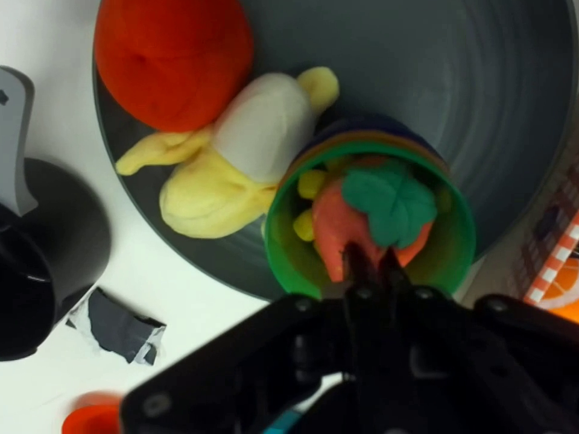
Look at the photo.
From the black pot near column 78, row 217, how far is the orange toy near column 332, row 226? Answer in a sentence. distance from the black pot near column 78, row 217 to the orange toy near column 332, row 226 is roughly 19.8 centimeters
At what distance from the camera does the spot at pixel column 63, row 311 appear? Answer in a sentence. Seen from the camera, the spot at pixel column 63, row 311 lies at a depth of 27.0 centimeters.
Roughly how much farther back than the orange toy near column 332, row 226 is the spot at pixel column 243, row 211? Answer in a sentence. The depth of the spot at pixel column 243, row 211 exceeds that of the orange toy near column 332, row 226 by 7.8 centimeters.
